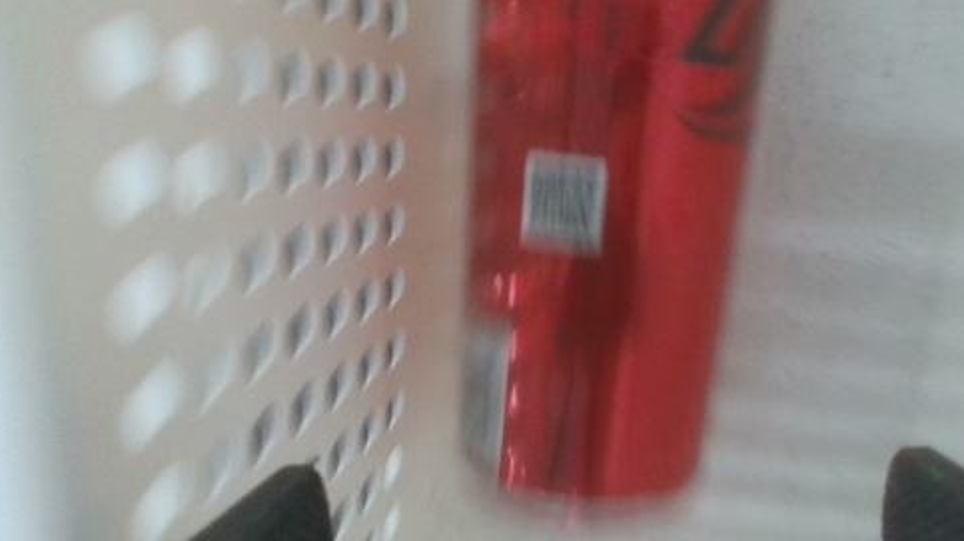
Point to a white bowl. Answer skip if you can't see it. skip
Are the gripper and the basket located at (238, 234) aligned to within 4.6 cm? Answer yes or no. Answer skip if you can't see it. no
Locate the red can and estimate the distance from the camera (cm). Answer skip if you can't see it. (607, 214), 18.6 cm
